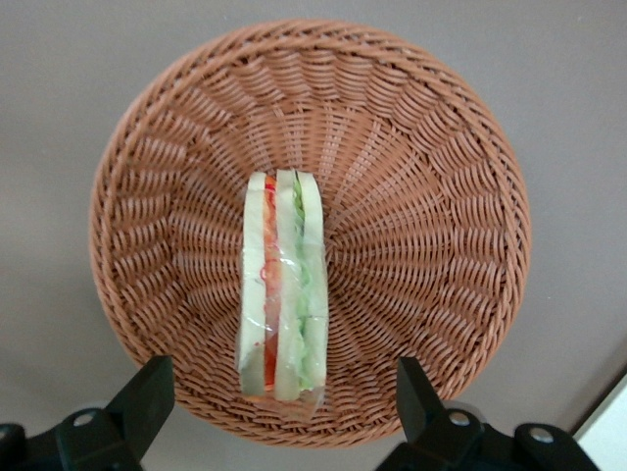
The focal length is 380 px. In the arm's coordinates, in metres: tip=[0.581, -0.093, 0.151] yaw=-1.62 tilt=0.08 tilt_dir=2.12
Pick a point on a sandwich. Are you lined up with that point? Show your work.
Sandwich: pixel (282, 285)
Going straight down, the gripper lands at: (297, 325)
Error right in the image ≈ -0.009 m
Error up in the image ≈ 0.018 m
Image right, in the arm's axes = (cos(yaw), sin(yaw)) = (cos(-1.62), sin(-1.62)) = (-0.049, -0.999)
Image up, in the arm's axes = (-sin(yaw), cos(yaw)) = (0.999, -0.049)
Move = error right × image right + error up × image up = -0.009 × (-0.049, -0.999) + 0.018 × (0.999, -0.049) = (0.018, 0.008) m
Goal = tip + move = (0.581, -0.093) + (0.018, 0.008) = (0.599, -0.085) m
Distance to move = √(0.018² + 0.008²) = 0.01970 m
Lined up (within 0.02 m)? 0.01970 < 0.02, so yes
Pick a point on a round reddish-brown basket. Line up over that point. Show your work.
Round reddish-brown basket: pixel (421, 196)
Going straight down, the gripper lands at: (297, 325)
Error right in the image ≈ 0.083 m
Error up in the image ≈ 0.058 m
Image right, in the arm's axes = (cos(yaw), sin(yaw)) = (cos(-1.62), sin(-1.62)) = (-0.049, -0.999)
Image up, in the arm's axes = (-sin(yaw), cos(yaw)) = (0.999, -0.049)
Move = error right × image right + error up × image up = 0.083 × (-0.049, -0.999) + 0.058 × (0.999, -0.049) = (0.054, -0.086) m
Goal = tip + move = (0.581, -0.093) + (0.054, -0.086) = (0.635, -0.179) m
Distance to move = √(0.054² + (-0.086)²) = 0.102 m
Lined up before moving (within 0.02 m)? 0.102 ≥ 0.02, so no
